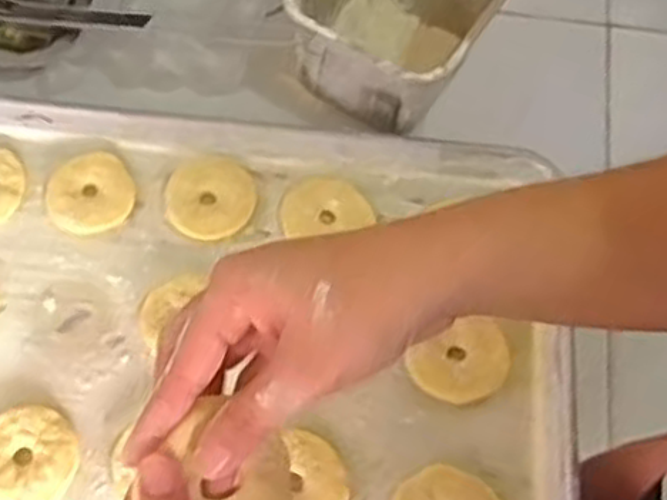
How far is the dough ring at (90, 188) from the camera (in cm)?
64.5
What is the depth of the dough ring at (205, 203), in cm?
62.9
